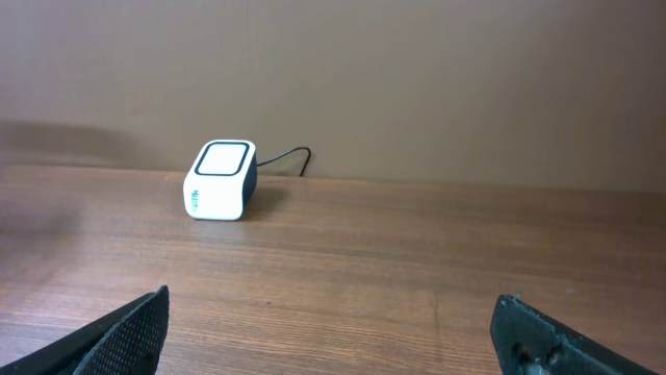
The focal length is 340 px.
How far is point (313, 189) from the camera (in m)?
0.595
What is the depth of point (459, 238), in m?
0.458
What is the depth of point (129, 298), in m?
0.356
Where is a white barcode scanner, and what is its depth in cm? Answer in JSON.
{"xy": [221, 180], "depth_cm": 48.6}
